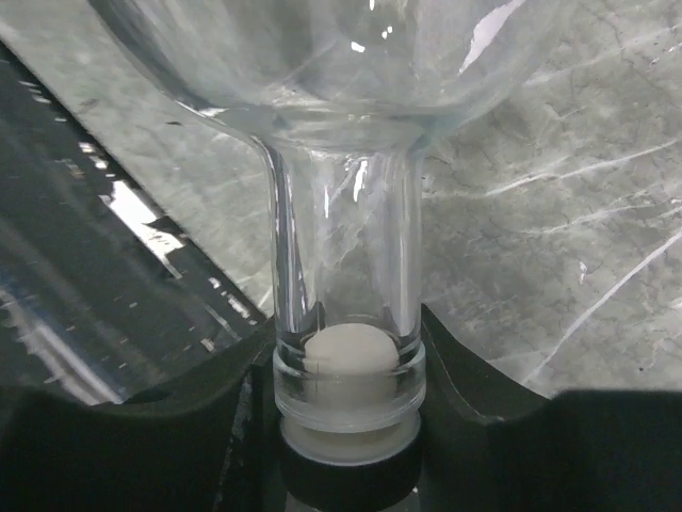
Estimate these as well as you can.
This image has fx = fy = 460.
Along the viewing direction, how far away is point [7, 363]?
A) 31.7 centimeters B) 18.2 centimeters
B
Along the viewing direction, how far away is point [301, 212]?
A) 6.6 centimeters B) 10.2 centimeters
B
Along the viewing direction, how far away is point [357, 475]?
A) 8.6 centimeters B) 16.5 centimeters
A
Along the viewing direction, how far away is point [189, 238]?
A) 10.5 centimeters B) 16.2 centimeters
B
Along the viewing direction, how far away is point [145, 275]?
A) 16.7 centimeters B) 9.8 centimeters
A
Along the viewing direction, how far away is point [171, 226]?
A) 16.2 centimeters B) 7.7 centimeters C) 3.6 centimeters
A
